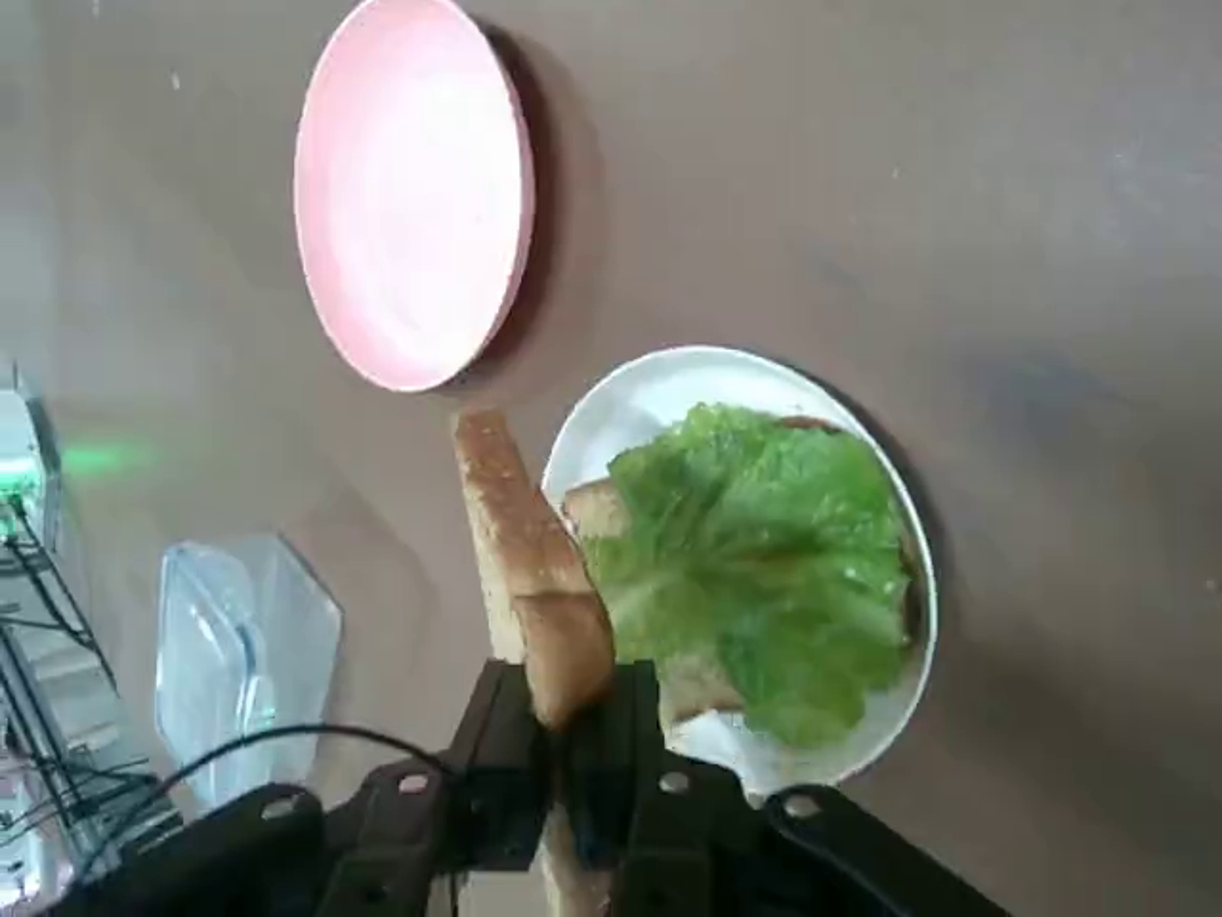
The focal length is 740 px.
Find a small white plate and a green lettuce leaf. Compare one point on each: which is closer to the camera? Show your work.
Small white plate: at (652, 392), depth ~ 31.5 cm
Green lettuce leaf: at (757, 554), depth ~ 25.7 cm
Compare the depths: 25.7 < 31.5
Answer: green lettuce leaf
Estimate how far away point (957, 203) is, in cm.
23.8
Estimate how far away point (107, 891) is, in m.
0.083
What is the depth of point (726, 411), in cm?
28.9
